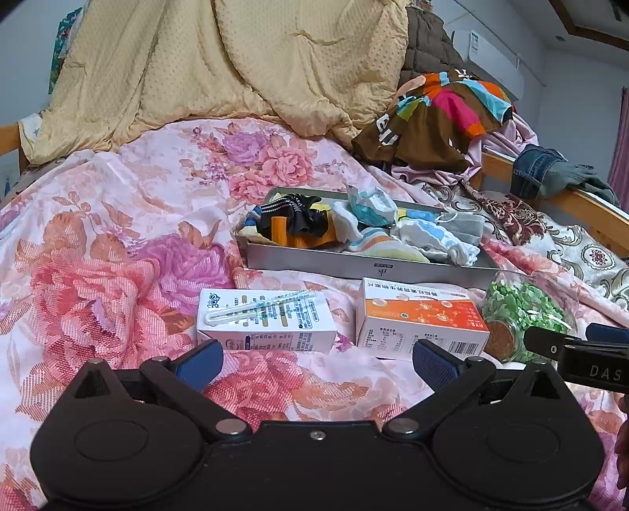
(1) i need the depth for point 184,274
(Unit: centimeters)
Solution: ~29.2 cm.
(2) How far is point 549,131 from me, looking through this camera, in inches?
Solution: ~78.4 in.
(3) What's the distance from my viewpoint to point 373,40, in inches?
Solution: ~28.8 in.
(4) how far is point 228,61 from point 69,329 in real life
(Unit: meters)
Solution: ~0.934 m.
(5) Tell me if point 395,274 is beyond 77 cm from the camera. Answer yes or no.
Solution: No.
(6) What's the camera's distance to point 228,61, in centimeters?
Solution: ~73.4 cm.
